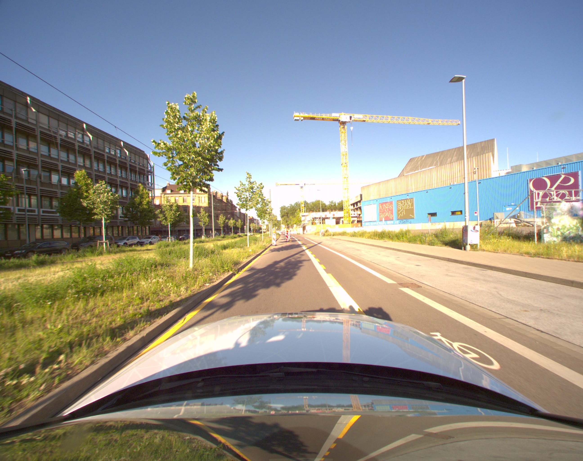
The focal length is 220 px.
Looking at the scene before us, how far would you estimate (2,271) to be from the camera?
888 cm

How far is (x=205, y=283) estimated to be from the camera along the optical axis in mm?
5913

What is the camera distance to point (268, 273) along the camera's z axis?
7768 mm

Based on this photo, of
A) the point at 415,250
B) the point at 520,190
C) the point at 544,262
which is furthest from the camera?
the point at 520,190

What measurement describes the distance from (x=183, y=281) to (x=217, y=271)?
7.08ft

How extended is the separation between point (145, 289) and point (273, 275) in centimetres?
355

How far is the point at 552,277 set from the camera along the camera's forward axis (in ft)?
17.9

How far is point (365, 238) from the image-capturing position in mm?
25919

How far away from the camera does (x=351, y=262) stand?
1023 cm

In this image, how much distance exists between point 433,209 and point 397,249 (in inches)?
1417

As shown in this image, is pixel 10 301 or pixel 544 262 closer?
pixel 10 301

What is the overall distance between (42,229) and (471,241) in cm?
4958

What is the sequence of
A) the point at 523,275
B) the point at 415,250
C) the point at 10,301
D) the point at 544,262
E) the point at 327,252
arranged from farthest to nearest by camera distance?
1. the point at 327,252
2. the point at 415,250
3. the point at 544,262
4. the point at 523,275
5. the point at 10,301

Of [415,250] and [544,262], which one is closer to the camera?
[544,262]

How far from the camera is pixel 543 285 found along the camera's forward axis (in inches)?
208

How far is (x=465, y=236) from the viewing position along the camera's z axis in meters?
11.0

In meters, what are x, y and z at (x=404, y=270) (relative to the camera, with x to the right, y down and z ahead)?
(4.00, 1.47, 7.99)

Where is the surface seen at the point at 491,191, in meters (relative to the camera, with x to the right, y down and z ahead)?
(30.87, -5.86, 34.34)

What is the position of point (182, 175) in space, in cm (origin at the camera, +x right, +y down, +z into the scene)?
(-385, -181, 740)

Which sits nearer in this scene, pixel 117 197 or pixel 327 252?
pixel 327 252

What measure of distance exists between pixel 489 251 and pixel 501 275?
15.1ft

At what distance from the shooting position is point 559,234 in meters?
10.7

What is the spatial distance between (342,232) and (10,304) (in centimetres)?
3684
